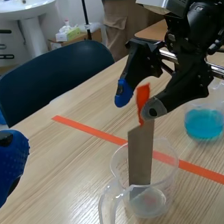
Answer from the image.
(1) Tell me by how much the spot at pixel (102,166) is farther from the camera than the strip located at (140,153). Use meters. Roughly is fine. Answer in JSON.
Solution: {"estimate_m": 0.15}
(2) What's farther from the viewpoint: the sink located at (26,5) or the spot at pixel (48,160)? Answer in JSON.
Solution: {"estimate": "sink located at (26,5)"}
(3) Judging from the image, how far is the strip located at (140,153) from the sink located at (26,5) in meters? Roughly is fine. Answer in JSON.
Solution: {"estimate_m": 2.46}
